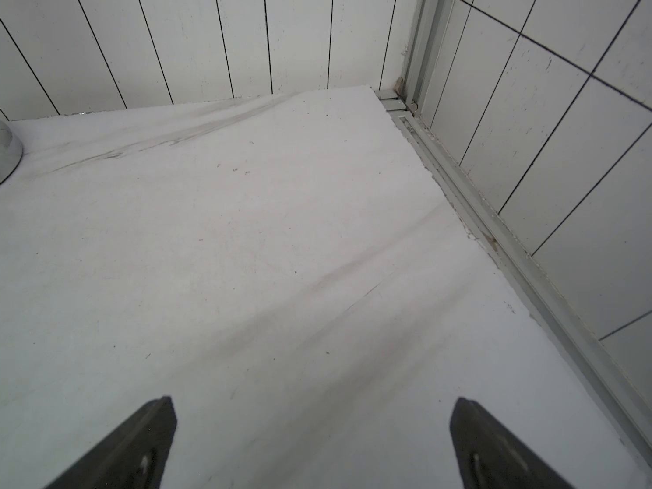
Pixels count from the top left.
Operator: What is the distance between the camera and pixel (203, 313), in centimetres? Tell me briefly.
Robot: Seen from the camera, pixel (203, 313) lies at a depth of 19.6 centimetres.
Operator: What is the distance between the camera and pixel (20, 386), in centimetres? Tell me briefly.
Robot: Seen from the camera, pixel (20, 386) lies at a depth of 16.2 centimetres.
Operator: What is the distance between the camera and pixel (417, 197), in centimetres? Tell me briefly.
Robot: Seen from the camera, pixel (417, 197) lies at a depth of 28.2 centimetres.
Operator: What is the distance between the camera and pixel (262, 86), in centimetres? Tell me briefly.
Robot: Seen from the camera, pixel (262, 86) lies at a depth of 38.8 centimetres.
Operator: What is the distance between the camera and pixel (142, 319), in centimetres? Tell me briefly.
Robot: Seen from the camera, pixel (142, 319) lies at a depth of 19.1 centimetres.
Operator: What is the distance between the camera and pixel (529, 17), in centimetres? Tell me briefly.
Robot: Seen from the camera, pixel (529, 17) lies at a depth of 28.5 centimetres.
